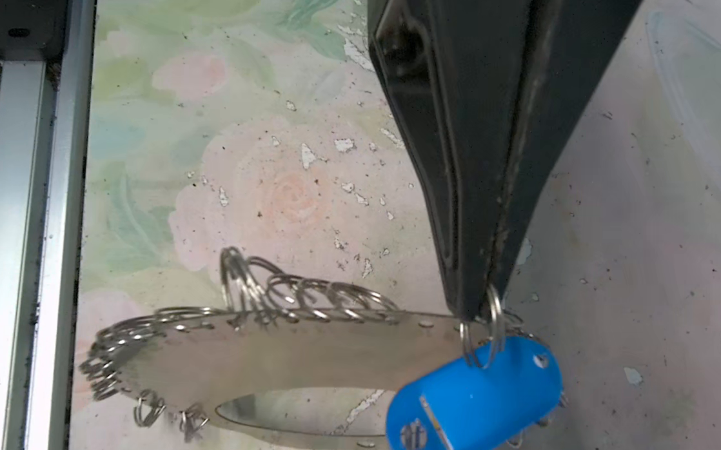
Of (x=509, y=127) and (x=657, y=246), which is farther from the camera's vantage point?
(x=657, y=246)

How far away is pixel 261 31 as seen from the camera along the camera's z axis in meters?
0.309

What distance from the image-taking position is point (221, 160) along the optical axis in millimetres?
272

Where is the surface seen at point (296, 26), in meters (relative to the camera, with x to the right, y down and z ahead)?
(-0.040, -0.125, 0.313)

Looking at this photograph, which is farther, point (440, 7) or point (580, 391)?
point (580, 391)

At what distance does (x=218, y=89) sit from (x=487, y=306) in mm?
242

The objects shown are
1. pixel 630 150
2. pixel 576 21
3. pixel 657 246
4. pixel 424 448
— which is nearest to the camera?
pixel 576 21

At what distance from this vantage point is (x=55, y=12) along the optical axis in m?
0.286

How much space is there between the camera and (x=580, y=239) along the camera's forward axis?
0.274 meters

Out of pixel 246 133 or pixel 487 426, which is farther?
pixel 246 133

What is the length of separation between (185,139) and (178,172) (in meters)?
0.021

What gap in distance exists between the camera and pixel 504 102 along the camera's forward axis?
0.079m

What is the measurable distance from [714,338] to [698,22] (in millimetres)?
260

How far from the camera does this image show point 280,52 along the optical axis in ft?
0.998

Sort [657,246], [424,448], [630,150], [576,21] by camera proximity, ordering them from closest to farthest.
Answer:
[576,21] < [424,448] < [657,246] < [630,150]

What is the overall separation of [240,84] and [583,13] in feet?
0.831

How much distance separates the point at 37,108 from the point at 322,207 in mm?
170

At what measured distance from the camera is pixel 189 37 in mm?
302

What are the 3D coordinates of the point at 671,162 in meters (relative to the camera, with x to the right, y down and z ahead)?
(0.230, -0.043, 0.303)

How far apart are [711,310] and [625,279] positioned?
6.4cm

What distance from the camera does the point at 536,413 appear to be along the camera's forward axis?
0.103 m

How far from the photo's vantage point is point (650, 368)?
0.247 m

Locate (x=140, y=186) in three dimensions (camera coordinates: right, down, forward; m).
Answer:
(-0.121, -0.019, 0.263)
